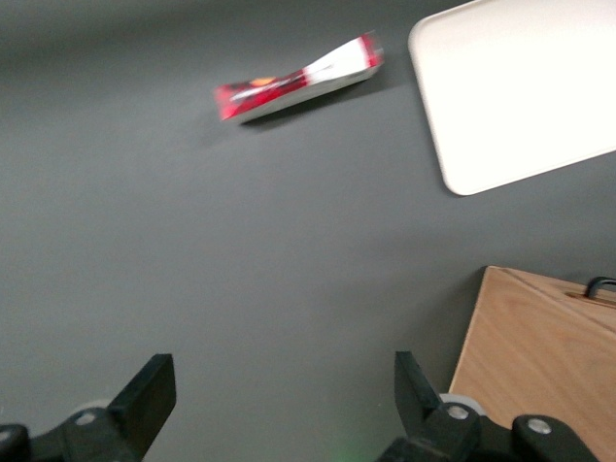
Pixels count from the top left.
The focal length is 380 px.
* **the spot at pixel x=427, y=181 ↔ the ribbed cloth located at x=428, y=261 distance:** not in view
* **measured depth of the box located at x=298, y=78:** 45.9 centimetres
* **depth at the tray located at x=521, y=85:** 55.3 centimetres
